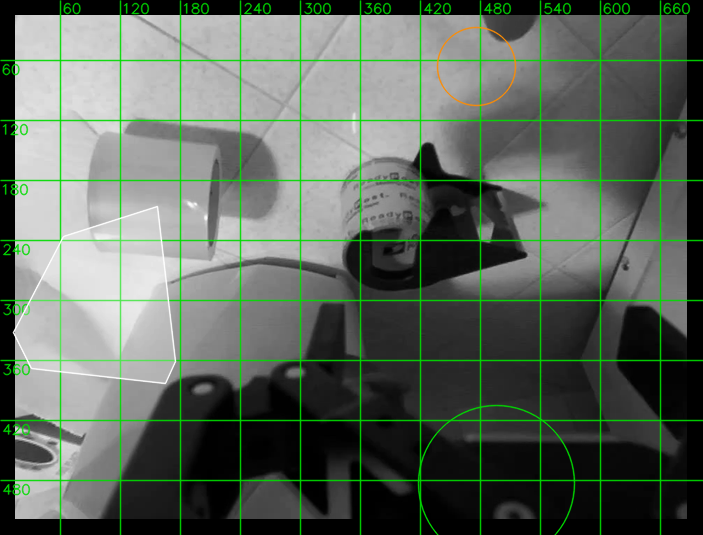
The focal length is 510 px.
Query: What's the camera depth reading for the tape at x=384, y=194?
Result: 0.260 m.
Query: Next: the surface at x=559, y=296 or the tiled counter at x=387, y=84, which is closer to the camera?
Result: The tiled counter at x=387, y=84.
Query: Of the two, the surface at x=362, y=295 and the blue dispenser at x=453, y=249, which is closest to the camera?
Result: The blue dispenser at x=453, y=249.
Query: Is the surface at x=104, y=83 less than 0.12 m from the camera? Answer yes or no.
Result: No.
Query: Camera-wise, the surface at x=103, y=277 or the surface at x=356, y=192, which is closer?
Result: The surface at x=356, y=192.
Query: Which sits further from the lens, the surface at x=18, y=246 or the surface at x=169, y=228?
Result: The surface at x=18, y=246.
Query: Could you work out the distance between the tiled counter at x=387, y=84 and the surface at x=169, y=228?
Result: 0.123 m.
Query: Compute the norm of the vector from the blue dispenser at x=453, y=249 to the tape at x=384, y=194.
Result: 0.045 m.
